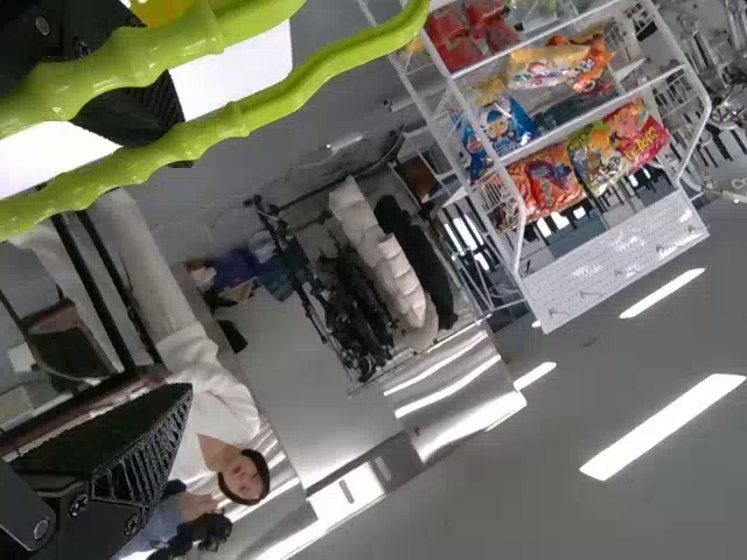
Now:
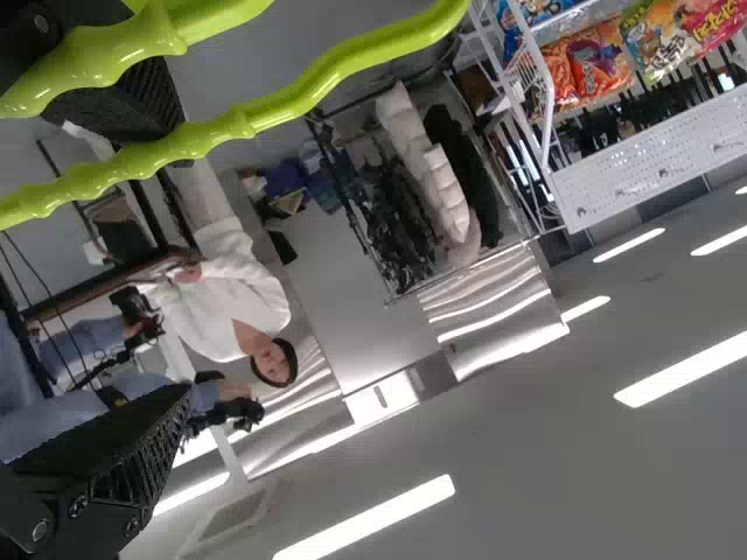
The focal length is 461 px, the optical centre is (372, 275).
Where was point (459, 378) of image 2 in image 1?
[423, 460]
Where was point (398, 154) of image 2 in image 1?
[351, 243]
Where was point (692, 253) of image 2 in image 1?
[622, 316]
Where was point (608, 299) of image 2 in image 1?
[554, 365]
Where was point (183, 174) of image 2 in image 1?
[143, 282]
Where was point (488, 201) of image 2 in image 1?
[441, 285]
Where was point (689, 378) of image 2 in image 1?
[647, 446]
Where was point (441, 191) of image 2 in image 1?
[397, 279]
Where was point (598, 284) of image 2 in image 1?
[540, 349]
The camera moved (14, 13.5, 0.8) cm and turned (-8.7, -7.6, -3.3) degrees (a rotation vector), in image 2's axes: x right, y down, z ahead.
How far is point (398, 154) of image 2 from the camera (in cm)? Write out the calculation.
In image 1: (351, 243)
Lens distortion: small
With the camera's turn undone = (351, 243) rotated by (8.7, 7.6, 3.3) degrees = (417, 172)
Parallax in x = 417 - 398 = 19 px
Pixels from centre = 417 - 372 = 45 px
Depth = (focal length * move right - pixels from centre * move ahead) / parallax = (461 * 14 - 45 * 0.8) / 19 = (6454 - 36) / 19 = 6418 / 19 = 337.8 cm
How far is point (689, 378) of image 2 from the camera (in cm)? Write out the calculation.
In image 1: (647, 446)
Lens distortion: small
With the camera's turn undone = (647, 446) rotated by (8.7, 7.6, 3.3) degrees = (712, 399)
Parallax in x = 712 - 689 = 23 px
Pixels from centre = 712 - 372 = 340 px
Depth = (focal length * move right - pixels from centre * move ahead) / parallax = (461 * 14 - 340 * 0.8) / 23 = (6454 - 272) / 23 = 6182 / 23 = 268.8 cm
